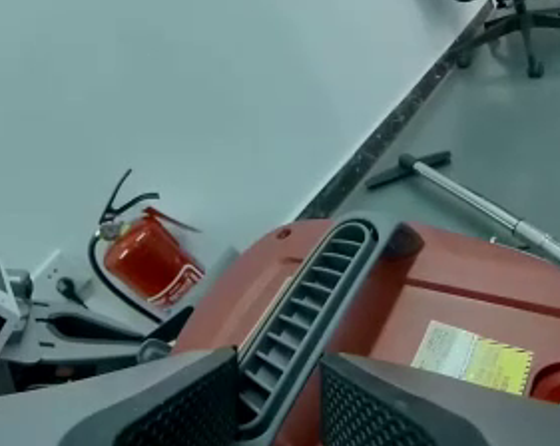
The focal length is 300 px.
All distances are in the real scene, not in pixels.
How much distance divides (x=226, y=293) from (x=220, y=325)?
0.082 feet

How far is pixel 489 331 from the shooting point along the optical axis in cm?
11.3

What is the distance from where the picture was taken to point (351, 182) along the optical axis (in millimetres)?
931

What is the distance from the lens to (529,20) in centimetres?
87.4

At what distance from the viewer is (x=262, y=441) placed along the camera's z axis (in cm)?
10.3

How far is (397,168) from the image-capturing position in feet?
2.798

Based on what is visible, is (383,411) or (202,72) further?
(202,72)

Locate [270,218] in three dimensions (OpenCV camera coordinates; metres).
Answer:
(-0.026, -0.013, 0.795)

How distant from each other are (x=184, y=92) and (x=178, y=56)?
79 millimetres

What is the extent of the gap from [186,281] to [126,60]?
45.1 cm

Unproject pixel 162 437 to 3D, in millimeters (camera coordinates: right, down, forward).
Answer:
(-32, 60, 71)

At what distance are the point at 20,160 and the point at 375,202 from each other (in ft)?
2.811

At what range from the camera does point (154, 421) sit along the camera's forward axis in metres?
0.068

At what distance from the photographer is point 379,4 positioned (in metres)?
0.878

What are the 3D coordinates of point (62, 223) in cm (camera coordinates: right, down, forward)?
(-42.0, 0.6, 50.9)

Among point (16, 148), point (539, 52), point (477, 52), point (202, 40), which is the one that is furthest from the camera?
point (477, 52)

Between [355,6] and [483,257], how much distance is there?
0.996 metres

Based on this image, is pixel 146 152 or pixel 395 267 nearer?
pixel 395 267

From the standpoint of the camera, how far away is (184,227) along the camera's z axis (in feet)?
2.070

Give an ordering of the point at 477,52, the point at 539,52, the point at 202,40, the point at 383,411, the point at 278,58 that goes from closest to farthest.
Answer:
the point at 383,411
the point at 202,40
the point at 278,58
the point at 539,52
the point at 477,52

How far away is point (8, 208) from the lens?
0.444 meters

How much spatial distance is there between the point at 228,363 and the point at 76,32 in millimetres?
647

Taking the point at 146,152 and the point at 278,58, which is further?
the point at 278,58
